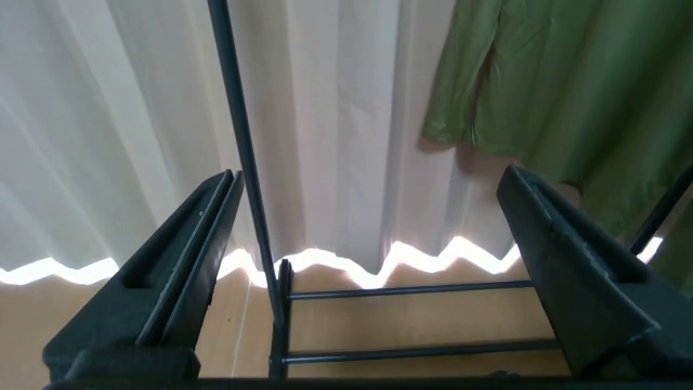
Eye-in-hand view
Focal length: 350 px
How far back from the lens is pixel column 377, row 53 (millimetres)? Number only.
563
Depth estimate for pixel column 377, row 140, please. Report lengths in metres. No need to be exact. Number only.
0.66
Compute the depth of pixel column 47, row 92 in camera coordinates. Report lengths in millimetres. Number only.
635
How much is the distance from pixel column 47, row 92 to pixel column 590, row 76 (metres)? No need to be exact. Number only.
0.88
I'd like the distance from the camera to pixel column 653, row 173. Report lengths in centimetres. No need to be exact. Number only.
48
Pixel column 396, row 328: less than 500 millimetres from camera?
No
